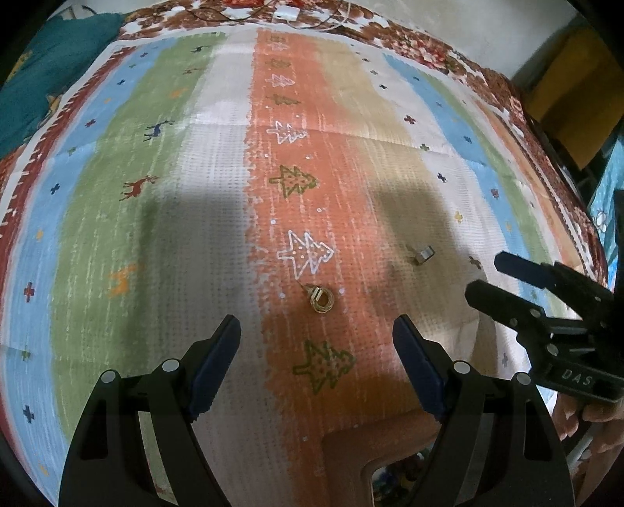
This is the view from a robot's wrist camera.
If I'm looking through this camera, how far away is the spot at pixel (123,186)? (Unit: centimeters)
The spot at pixel (123,186) has a depth from the camera of 15.5 centimeters.
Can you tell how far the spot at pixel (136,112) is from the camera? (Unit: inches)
From where the picture was taken, the spot at pixel (136,112) is about 7.4 inches away.
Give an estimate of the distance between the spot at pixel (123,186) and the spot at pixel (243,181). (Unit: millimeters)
The spot at pixel (243,181) lies at a distance from the spot at pixel (123,186) of about 116 millimeters.
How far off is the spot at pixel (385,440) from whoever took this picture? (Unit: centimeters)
The camera sees the spot at pixel (385,440) at a depth of 13.5 centimeters.
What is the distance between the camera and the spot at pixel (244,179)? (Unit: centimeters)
The spot at pixel (244,179) appears at a camera distance of 19.0 centimeters.
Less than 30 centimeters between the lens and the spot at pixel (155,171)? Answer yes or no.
Yes.
